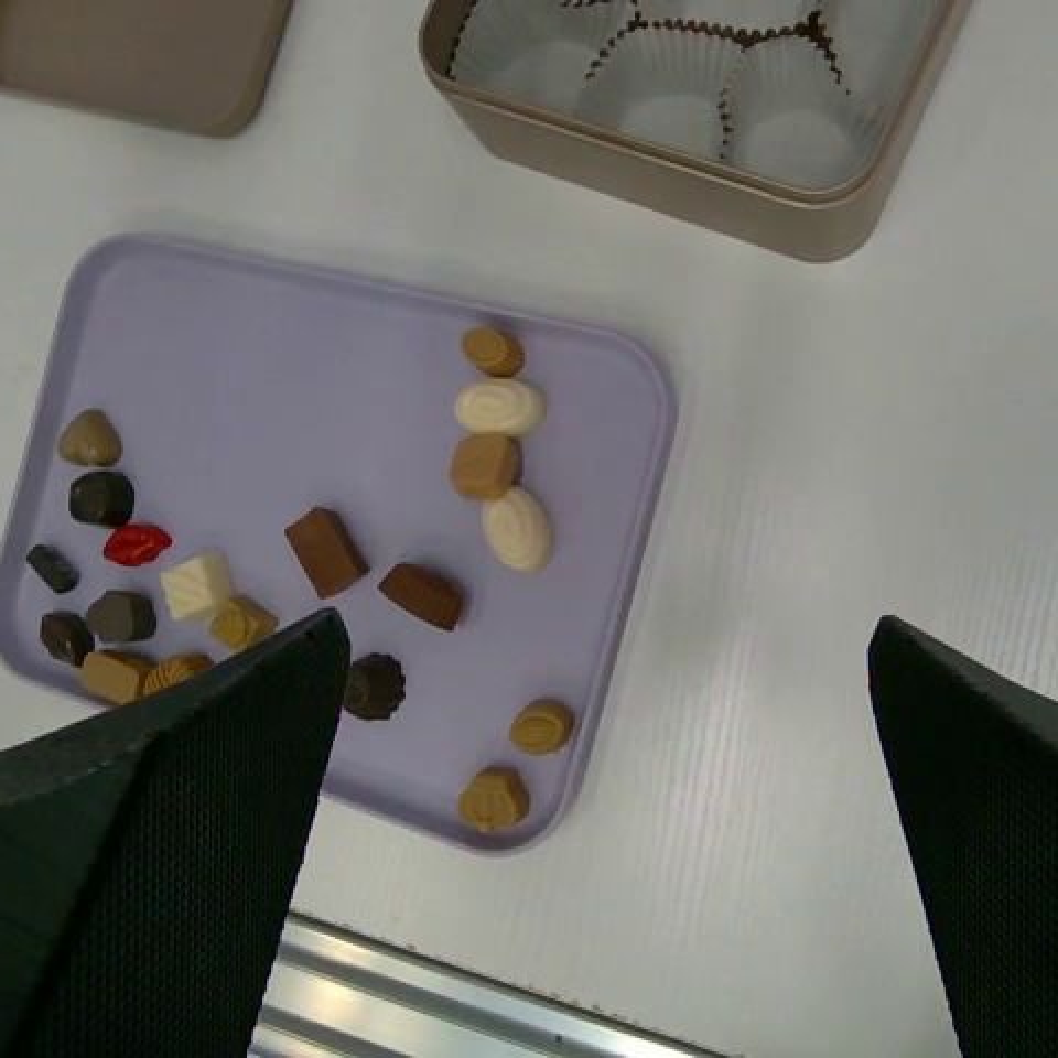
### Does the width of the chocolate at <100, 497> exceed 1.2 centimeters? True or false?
true

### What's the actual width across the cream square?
~2.8 centimeters

